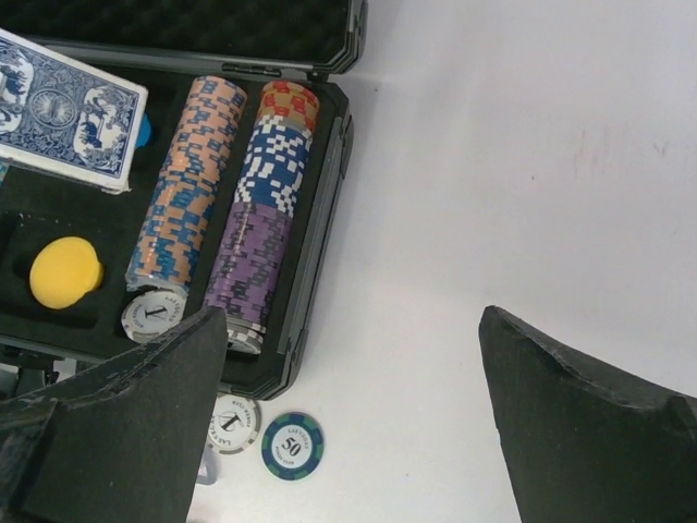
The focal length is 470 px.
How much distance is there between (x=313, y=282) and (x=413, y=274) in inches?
2.80

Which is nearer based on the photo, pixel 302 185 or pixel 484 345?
pixel 484 345

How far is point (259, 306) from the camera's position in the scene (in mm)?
269

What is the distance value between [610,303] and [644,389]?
250 mm

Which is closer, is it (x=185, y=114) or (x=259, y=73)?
(x=185, y=114)

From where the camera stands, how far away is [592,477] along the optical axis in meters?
0.078

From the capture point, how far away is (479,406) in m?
0.295

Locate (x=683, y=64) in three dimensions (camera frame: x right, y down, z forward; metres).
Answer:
(0.255, -0.149, 0.347)

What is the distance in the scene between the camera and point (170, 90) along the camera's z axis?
335mm

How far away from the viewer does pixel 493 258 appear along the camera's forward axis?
0.321 m

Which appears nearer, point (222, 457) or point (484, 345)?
point (484, 345)

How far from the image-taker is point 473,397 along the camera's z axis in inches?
11.70

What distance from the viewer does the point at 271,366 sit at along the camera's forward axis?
0.876 feet

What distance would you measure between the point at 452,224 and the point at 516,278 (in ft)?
0.188

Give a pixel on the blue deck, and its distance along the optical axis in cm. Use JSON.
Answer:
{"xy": [40, 104], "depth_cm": 25.4}

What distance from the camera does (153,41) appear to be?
1.147 ft

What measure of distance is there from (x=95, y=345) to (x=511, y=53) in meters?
0.363

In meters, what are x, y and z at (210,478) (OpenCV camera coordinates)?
(-0.087, 0.138, 0.298)
